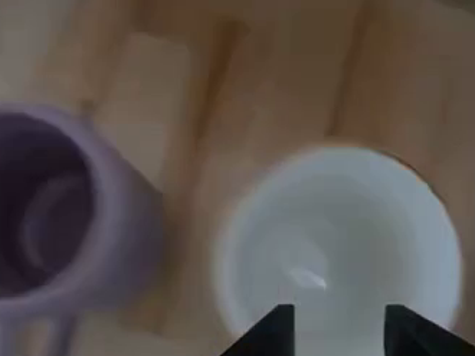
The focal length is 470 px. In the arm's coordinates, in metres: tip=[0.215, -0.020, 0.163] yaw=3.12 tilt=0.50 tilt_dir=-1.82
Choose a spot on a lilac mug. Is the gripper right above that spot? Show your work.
Lilac mug: pixel (28, 231)
Where the gripper would land: (287, 319)
Error right in the picture: about -0.147 m
Error up in the picture: about 0.048 m
Picture right, in the arm's axes = (cos(yaw), sin(yaw)) = (cos(3.12), sin(3.12)) = (-1.000, 0.022)
Picture up, in the arm's axes = (-sin(yaw), cos(yaw)) = (-0.022, -1.000)
Move = error right * picture right + error up * picture up = -0.147 * (-1.000, 0.022) + 0.048 * (-0.022, -1.000) = (0.146, -0.051) m
New position = tip + move = (0.215, -0.020) + (0.146, -0.051) = (0.361, -0.071) m
Length of the move = sqrt(0.146^2 + (-0.051)^2) = 0.155 m
Lined up (within 0.02 m)? 0.155 >= 0.02, so no
